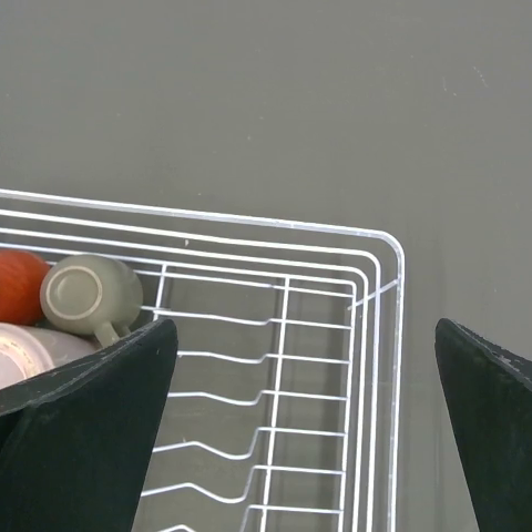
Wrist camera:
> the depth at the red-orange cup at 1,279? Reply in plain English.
That's 31.3 centimetres.
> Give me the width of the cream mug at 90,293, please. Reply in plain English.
The cream mug at 90,293: about 7.2 centimetres.
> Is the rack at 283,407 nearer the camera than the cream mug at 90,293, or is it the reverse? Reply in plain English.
The cream mug is closest.
